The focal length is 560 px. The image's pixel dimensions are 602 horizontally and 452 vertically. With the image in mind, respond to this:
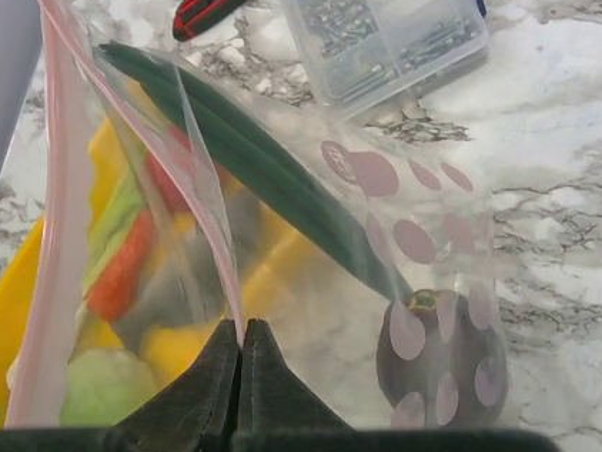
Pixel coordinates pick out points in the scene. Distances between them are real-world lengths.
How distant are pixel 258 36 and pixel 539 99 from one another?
0.879ft

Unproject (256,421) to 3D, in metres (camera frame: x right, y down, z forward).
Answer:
(-0.007, 0.028, 0.080)

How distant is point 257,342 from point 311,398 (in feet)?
0.112

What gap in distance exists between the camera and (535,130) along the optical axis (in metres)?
0.422

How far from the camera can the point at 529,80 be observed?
43.2 cm

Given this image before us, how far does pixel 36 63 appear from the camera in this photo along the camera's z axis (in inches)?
28.90

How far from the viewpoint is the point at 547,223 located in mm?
403

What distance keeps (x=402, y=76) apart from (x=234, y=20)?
0.211m

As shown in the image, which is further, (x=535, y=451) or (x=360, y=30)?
(x=360, y=30)

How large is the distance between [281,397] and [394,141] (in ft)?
1.302

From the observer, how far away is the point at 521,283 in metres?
0.401

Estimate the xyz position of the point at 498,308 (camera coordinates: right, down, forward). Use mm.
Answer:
(139, 59, 400)

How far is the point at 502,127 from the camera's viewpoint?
0.432 m

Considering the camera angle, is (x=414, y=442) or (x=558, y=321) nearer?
(x=414, y=442)

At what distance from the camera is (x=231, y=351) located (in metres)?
0.117

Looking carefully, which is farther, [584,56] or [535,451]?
[584,56]

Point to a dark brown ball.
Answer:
(440,342)

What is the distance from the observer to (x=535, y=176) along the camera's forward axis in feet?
1.358
